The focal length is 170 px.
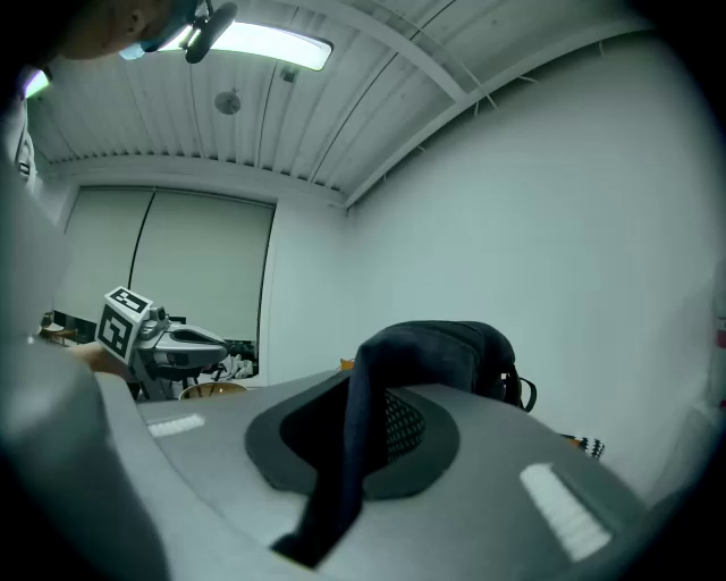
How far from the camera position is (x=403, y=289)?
174.3 cm

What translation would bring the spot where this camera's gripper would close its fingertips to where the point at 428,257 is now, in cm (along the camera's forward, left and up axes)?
(142.0, -64.5, 34.9)

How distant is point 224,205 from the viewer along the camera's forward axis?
7.066ft

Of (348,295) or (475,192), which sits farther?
(348,295)

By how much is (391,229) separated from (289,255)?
5.006ft

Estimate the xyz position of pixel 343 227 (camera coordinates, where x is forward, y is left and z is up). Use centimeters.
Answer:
(286.1, 29.1, 105.7)

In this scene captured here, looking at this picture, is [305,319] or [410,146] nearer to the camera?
[410,146]

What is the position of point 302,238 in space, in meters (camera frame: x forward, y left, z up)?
(2.548, 0.900, 0.777)

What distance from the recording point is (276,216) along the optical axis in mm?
2407

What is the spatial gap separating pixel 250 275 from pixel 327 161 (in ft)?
6.595

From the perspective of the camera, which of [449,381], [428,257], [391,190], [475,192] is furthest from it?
[391,190]

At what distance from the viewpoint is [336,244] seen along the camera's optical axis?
9.084ft

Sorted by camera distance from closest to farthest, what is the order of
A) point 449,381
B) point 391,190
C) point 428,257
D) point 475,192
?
1. point 449,381
2. point 475,192
3. point 428,257
4. point 391,190

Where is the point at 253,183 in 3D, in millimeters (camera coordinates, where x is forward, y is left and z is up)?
(2134, 1627, 1613)

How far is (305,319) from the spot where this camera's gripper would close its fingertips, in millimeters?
2505

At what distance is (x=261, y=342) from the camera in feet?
7.097

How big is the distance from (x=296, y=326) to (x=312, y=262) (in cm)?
98.8

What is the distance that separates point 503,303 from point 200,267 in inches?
135.96

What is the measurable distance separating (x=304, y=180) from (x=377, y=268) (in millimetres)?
1947

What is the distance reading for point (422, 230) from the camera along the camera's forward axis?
1608mm

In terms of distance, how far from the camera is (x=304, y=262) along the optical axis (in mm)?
2529

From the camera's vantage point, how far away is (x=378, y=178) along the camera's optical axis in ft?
7.027

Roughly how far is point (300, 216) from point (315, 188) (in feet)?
1.822

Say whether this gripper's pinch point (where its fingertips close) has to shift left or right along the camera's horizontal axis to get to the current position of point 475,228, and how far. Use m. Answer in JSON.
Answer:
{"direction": "right", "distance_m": 0.906}

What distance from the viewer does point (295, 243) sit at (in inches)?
98.40

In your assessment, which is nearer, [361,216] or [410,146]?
[410,146]

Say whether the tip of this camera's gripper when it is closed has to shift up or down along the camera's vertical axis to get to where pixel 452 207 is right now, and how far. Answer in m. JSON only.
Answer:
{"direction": "up", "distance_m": 0.776}
